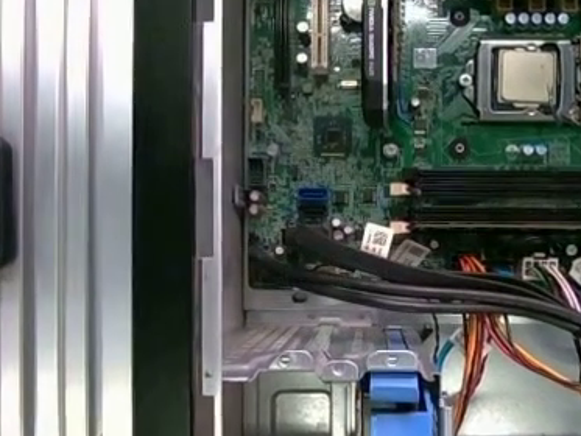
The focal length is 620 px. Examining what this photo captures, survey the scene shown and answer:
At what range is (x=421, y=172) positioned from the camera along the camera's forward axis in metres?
0.34

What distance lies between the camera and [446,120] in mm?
343

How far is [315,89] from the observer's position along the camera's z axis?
0.35m

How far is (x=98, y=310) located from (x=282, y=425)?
129 millimetres

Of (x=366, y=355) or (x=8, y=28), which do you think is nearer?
(x=366, y=355)

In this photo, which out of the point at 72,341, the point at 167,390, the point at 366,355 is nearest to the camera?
the point at 167,390

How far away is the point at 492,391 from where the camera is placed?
34.7 cm

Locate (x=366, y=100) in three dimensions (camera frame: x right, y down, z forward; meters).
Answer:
(0.035, -0.054, 0.282)

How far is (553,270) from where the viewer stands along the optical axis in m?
0.30

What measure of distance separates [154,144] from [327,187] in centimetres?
16.2

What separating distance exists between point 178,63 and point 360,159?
16.6 cm

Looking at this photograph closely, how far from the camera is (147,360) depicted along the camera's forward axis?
195 mm

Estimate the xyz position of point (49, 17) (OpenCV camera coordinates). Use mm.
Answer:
(-144, -120, 395)

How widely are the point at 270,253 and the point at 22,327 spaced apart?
0.16m

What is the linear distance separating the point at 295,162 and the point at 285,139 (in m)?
0.01

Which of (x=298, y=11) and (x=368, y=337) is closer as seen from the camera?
(x=368, y=337)

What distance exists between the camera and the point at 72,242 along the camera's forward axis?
38.5 centimetres

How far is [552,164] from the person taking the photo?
33.3cm

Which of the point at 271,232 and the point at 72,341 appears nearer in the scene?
the point at 271,232

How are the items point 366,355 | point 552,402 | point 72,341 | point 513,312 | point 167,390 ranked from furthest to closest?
point 72,341, point 552,402, point 513,312, point 366,355, point 167,390

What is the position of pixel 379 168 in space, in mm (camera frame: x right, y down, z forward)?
(50, -28, 346)

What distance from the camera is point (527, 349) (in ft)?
1.14

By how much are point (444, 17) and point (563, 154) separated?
0.10 m
